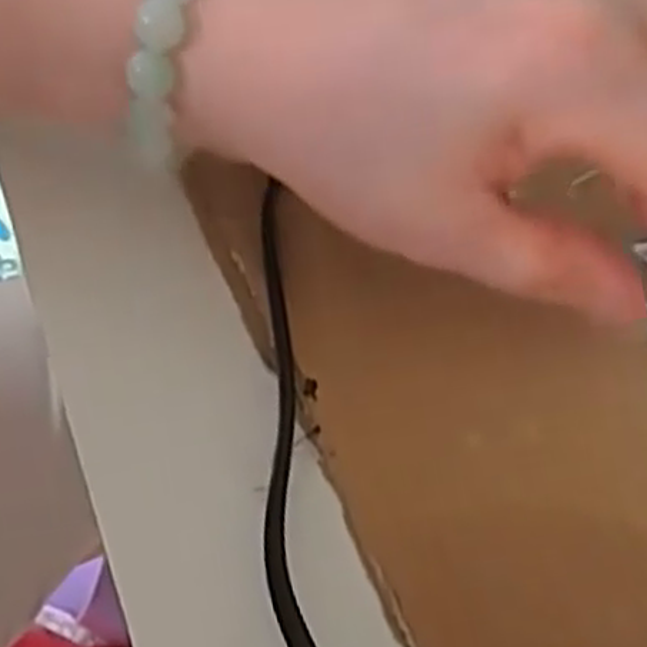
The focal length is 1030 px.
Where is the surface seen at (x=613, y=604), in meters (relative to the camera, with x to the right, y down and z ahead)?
(0.066, 0.064, 0.228)

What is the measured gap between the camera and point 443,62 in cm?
19.4

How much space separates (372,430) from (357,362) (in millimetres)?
17

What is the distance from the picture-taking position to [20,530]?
519mm

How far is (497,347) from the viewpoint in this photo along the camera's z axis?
24.8 cm

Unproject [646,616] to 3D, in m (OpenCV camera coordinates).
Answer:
(0.073, 0.067, 0.227)

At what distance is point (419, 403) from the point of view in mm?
247

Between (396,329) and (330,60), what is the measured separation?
75mm

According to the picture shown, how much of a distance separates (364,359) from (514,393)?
37 mm

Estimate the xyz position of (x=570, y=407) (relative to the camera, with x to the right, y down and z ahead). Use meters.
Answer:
(0.060, 0.020, 0.244)

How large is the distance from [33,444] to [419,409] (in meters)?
0.33

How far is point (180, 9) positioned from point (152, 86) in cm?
1.6

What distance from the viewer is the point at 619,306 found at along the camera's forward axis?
0.773 ft

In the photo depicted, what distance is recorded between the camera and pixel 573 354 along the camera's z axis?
0.25m

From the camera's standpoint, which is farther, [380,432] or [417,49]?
[380,432]

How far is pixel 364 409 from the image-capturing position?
0.25 metres

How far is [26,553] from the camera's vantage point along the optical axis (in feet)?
1.71

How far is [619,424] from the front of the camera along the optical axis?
0.24 m

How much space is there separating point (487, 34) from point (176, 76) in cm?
6.4

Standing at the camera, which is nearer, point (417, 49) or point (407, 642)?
point (417, 49)
